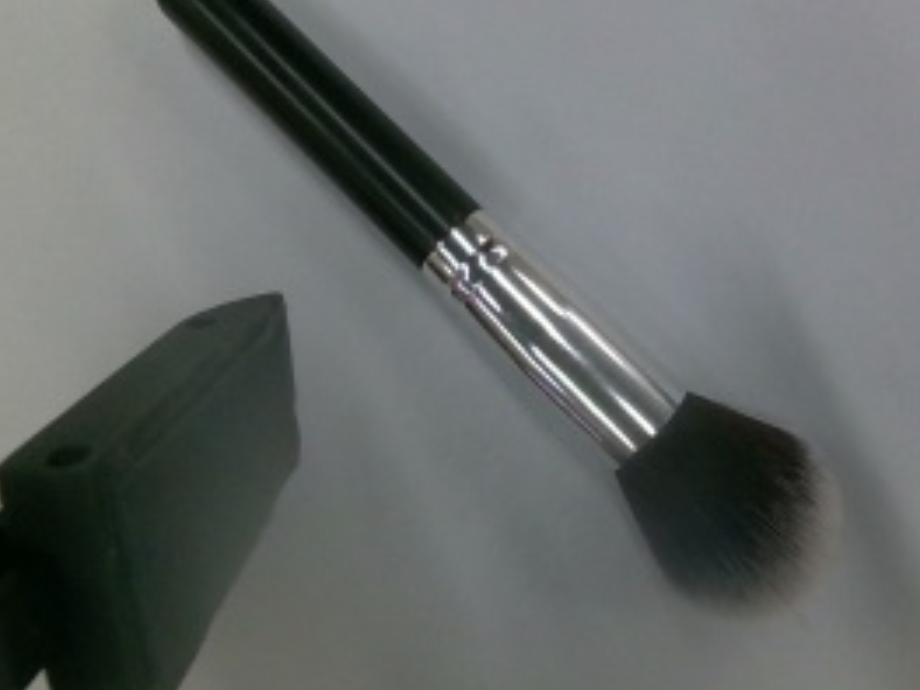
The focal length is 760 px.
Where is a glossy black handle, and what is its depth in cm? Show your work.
Position in the image: (358, 145)
Edge pixels: (279, 126), (339, 66)
Apparent size = √((339 - 279)² + (126 - 66)²) = 85 px
Real size ≈ 1.6 cm
Depth = focal length · real size / apparent size = 760 · 1.6 / 85 = 14.3 cm
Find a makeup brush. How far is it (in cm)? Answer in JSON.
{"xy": [725, 485], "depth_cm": 12.7}
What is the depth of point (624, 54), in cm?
15.1
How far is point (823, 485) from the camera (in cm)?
13.6
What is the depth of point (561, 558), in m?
0.152
